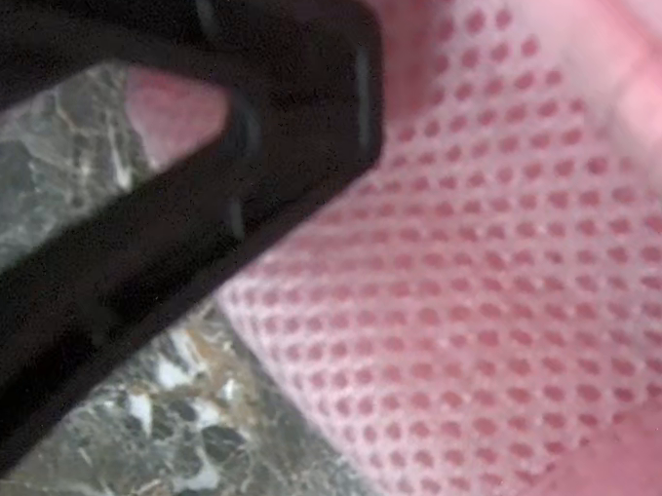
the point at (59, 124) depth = 0.144 meters
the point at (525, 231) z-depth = 0.070 meters
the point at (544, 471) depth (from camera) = 0.064 meters
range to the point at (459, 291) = 0.072 meters
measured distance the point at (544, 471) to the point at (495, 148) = 0.033 meters
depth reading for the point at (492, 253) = 0.071 meters
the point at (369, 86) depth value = 0.067 meters
